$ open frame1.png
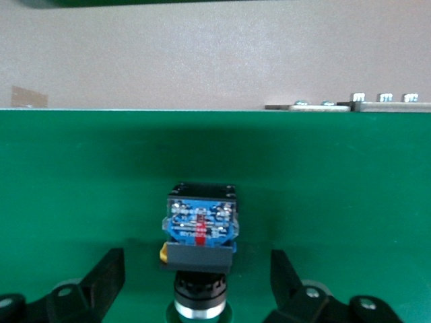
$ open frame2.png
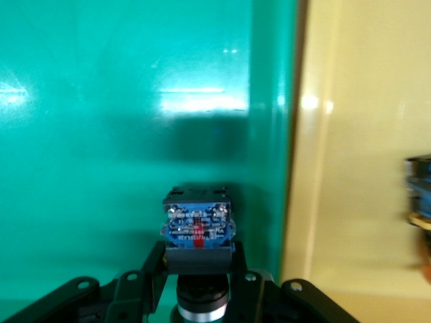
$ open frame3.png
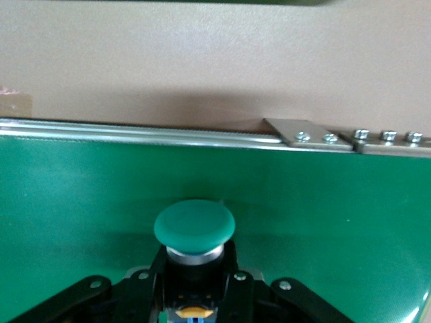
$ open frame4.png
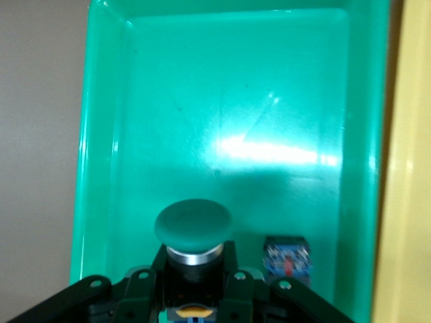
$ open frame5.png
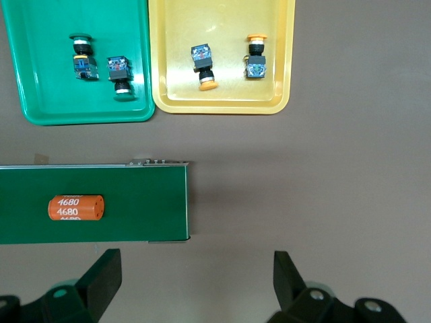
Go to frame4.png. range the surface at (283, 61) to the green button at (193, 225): 171 millimetres
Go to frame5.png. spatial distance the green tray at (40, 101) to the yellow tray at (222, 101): 362 millimetres
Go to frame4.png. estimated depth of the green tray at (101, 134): 245 millimetres
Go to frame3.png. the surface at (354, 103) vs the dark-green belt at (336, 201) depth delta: 48 millimetres
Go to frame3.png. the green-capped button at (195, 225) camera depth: 124 millimetres
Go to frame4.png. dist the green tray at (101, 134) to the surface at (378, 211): 244 millimetres
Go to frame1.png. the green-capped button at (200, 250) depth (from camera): 122 millimetres
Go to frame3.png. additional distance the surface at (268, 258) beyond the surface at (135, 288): 48 millimetres
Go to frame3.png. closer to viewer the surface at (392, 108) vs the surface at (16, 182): the surface at (16, 182)
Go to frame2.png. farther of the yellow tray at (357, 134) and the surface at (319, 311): the yellow tray at (357, 134)
